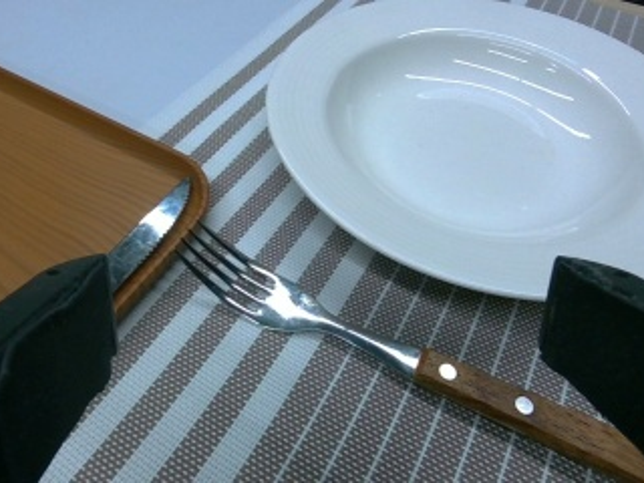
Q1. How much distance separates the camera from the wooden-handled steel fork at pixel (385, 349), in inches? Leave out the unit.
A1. 6.7

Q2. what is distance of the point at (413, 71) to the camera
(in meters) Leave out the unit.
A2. 0.264

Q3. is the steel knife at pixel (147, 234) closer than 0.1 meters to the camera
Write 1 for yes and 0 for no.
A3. 0

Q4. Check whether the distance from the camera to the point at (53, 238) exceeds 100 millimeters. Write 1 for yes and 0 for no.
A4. 1

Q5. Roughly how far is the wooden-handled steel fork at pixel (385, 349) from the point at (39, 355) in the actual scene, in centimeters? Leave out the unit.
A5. 12.9

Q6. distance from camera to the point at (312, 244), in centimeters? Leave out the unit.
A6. 20.2

